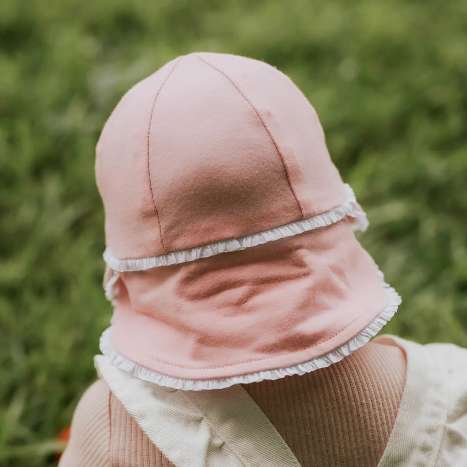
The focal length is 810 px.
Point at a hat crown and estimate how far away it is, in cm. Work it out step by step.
Pixel: (211, 157)
Opposite edges: (97, 183), (321, 129)
Apparent span = √((321 - 97)² + (183 - 129)²) = 230 px
Physical span ≈ 15.1 cm
Distance from the camera = focal length · physical span / apparent span = 810 · 15.1 / 230 = 53.2 cm
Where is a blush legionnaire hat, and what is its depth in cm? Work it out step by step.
Pixel: (228, 230)
Opposite edges: (180, 57), (270, 377)
Apparent span = √((270 - 180)² + (377 - 57)²) = 332 px
Physical span ≈ 21.6 cm
Distance from the camera = focal length · physical span / apparent span = 810 · 21.6 / 332 = 52.7 cm
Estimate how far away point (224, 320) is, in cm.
51.8
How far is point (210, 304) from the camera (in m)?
0.522
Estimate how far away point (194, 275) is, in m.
0.527
